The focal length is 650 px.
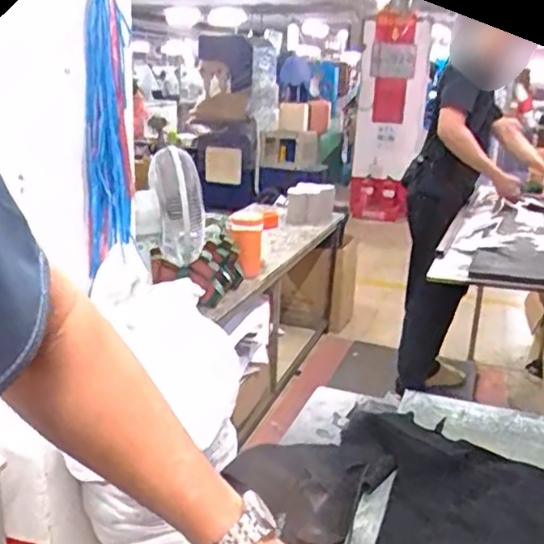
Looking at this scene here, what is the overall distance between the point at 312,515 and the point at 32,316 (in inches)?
19.14

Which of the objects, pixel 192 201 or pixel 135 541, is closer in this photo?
pixel 135 541

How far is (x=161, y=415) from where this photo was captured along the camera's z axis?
48.7 cm

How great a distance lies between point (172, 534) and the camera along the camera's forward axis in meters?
1.569

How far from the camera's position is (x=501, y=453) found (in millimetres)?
827

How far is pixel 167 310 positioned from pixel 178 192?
1.106ft

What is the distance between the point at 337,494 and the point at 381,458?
7.3cm

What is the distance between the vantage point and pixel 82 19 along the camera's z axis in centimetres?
142.7

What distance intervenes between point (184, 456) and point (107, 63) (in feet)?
3.899

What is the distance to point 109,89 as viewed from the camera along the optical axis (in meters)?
1.474

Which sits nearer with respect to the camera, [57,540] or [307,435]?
[307,435]

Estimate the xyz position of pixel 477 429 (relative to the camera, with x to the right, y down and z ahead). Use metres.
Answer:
(0.285, 0.218, 0.896)

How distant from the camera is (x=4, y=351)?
35.2cm

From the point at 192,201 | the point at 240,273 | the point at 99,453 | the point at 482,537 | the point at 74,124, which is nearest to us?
the point at 99,453

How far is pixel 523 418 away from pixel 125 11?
4.121 feet

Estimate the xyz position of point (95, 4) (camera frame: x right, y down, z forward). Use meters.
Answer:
(-0.390, -0.592, 1.443)

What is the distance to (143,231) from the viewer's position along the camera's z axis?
202.5cm

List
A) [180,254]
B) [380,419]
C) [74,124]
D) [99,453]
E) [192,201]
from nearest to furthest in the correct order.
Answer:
1. [99,453]
2. [380,419]
3. [74,124]
4. [192,201]
5. [180,254]

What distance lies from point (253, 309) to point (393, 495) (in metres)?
1.996

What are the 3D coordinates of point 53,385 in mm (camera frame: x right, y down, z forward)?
(-149, 78, 443)

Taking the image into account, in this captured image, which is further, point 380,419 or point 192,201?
point 192,201

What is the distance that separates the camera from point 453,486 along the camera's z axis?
749 millimetres

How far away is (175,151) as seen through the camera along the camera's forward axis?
74.01 inches
